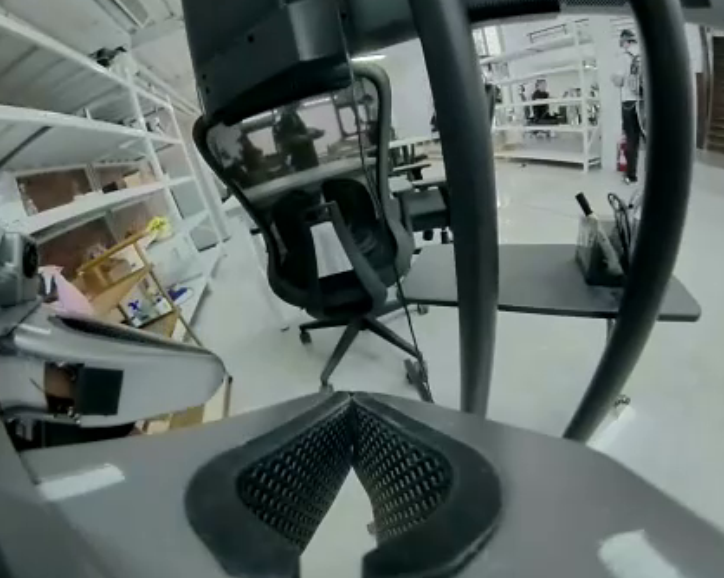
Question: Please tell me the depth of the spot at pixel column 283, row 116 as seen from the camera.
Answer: approx. 54.6cm

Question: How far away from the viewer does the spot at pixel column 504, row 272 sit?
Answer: approx. 40.4cm

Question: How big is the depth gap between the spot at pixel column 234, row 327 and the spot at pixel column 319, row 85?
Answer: approx. 114.2cm

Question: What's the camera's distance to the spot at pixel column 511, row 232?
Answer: approx. 181.2cm

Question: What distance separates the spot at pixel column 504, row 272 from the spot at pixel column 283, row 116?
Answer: approx. 60.2cm

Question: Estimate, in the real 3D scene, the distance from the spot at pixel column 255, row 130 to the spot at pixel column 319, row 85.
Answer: approx. 22.5cm

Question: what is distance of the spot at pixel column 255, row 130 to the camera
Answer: approx. 55.8cm

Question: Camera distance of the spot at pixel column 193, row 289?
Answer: approx. 180.9cm

